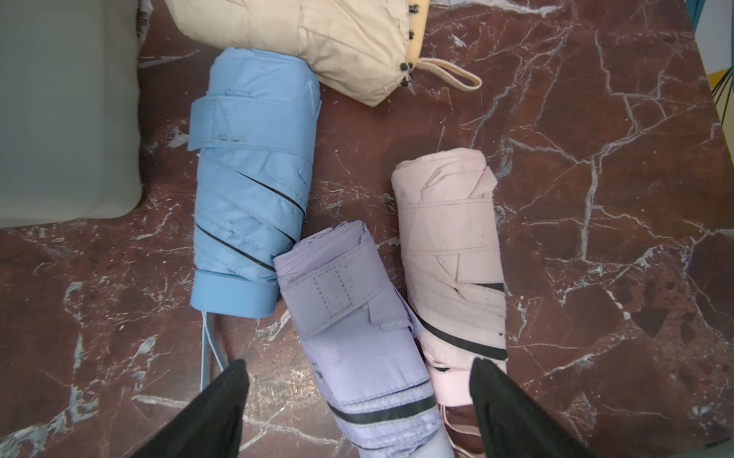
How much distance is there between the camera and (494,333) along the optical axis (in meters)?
0.17

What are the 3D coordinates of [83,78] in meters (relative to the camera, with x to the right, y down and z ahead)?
(-0.149, -0.074, 0.138)

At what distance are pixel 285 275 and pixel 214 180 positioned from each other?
0.07 m

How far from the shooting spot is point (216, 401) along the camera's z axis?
7.4cm

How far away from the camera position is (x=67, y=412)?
0.17 meters

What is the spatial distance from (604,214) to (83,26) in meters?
0.38

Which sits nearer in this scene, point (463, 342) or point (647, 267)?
point (463, 342)

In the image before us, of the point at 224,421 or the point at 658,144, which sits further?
the point at 658,144

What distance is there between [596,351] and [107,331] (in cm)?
37.0

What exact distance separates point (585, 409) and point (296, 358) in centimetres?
22.8

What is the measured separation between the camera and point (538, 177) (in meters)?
0.21

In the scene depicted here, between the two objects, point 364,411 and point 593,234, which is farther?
point 593,234

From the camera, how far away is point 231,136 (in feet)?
0.51

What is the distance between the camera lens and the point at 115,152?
160 mm

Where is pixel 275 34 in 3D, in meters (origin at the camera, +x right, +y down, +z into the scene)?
(-0.054, -0.112, 0.162)

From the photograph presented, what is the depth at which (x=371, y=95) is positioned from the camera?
0.19m

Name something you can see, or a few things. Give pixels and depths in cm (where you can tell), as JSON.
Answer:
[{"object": "blue cord", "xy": [207, 348]}, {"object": "pink umbrella", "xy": [452, 245], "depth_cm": 15.9}]

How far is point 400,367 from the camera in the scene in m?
0.16
